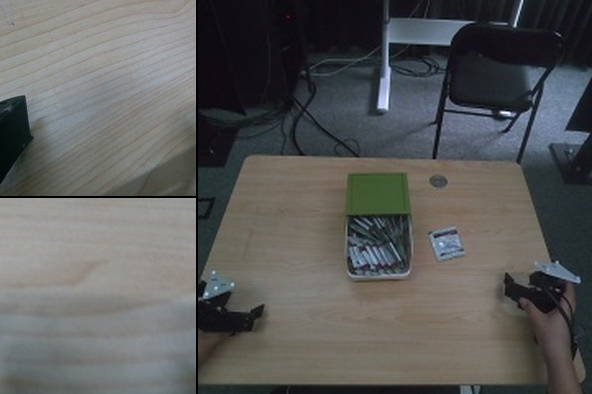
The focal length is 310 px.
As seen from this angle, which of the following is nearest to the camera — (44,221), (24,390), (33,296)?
(24,390)

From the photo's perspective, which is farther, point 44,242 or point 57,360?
point 44,242

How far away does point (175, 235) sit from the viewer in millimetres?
148

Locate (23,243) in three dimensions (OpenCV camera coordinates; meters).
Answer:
(-0.035, -0.025, 0.142)

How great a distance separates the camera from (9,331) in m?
0.119

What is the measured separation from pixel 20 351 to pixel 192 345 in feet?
0.214

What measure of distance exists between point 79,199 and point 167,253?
54 mm

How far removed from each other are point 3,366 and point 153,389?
55 millimetres

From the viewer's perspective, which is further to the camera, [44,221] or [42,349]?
[44,221]

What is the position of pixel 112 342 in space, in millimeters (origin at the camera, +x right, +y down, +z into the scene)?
(5, 18, 118)

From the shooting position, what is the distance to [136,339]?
0.393 ft

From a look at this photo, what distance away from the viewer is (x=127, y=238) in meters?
0.146

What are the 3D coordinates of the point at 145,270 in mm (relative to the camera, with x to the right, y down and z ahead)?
(21, -11, 137)

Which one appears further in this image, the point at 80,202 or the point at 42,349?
the point at 80,202

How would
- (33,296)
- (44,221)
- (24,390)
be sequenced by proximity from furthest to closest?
(44,221) > (33,296) > (24,390)

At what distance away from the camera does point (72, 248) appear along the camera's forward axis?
0.466ft

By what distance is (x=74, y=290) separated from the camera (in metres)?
0.130

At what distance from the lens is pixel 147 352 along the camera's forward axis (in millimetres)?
117

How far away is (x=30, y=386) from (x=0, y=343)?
0.068 ft

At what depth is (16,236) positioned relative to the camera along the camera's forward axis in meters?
0.144

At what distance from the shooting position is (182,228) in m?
0.151
